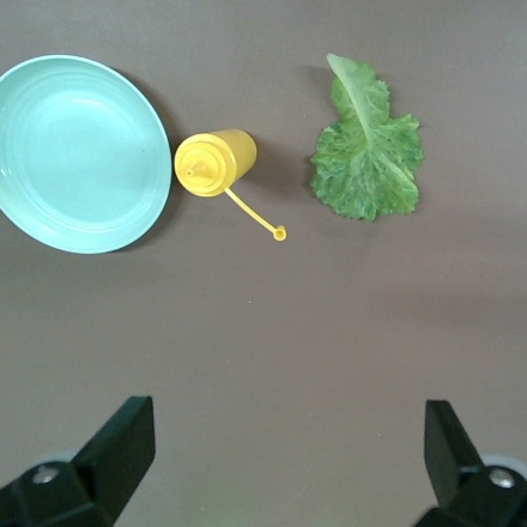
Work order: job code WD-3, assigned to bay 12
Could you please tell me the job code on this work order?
WD-3
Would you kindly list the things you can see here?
There is a light turquoise plate, a yellow squeeze bottle with an attached cap, a green lettuce leaf and two black gripper fingers.
Forward distance along the gripper's pointing direction, fingertips to the ruffled green lettuce leaf at (365, 163)? Give it in centimetres.
32.1 centimeters
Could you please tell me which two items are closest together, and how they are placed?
Yellow squeeze bottle right of the plate
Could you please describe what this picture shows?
A turquoise plate, a yellow squeeze bottle and a leafy green lettuce leaf lie on a plain grey-brown surface, with black gripper fingers at the bottom corners.
